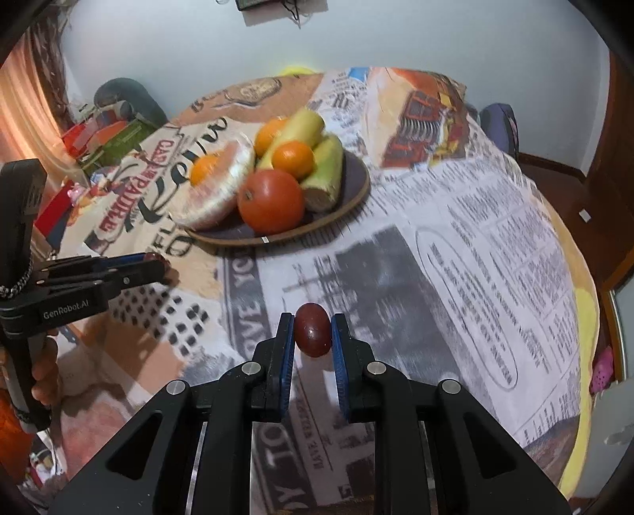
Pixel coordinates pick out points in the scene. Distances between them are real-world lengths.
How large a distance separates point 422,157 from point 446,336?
20.0 cm

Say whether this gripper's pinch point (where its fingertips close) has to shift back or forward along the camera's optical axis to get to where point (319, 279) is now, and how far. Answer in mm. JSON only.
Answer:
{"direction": "forward", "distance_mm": 43}

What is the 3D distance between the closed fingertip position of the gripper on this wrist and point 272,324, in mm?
37

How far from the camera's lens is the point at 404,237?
17.6cm

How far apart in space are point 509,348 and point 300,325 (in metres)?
0.14

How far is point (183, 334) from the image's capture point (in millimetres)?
157

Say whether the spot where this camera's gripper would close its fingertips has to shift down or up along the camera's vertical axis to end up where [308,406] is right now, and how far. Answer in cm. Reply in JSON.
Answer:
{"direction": "down", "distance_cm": 4.5}

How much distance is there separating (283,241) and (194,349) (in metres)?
0.11

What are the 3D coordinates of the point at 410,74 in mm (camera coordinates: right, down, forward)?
(204, -378, 354)

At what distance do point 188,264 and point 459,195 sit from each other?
0.26 metres

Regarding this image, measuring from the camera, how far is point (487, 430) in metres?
0.04

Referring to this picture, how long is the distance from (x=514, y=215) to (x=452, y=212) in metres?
0.07

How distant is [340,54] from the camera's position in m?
0.87

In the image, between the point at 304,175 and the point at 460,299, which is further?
the point at 304,175

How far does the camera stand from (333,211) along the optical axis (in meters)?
0.19

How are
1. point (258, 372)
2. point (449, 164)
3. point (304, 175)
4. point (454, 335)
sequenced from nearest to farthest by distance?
point (258, 372) < point (454, 335) < point (304, 175) < point (449, 164)

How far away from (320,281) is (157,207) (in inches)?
9.73

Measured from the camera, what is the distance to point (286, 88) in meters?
0.44

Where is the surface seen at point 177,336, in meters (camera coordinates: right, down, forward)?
(-0.097, 0.055, 0.156)

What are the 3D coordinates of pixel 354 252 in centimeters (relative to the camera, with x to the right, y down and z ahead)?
(3.4, -0.7, 18.0)

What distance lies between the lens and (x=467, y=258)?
0.510 ft

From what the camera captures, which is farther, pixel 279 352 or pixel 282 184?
pixel 282 184

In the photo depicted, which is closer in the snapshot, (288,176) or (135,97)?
(288,176)

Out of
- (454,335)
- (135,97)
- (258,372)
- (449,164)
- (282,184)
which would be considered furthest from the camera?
(135,97)

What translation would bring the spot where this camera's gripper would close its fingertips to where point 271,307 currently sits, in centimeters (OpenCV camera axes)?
(-2.7, -0.6, 3.5)

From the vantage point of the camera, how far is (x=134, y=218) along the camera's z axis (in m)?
0.28

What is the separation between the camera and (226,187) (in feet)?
0.62
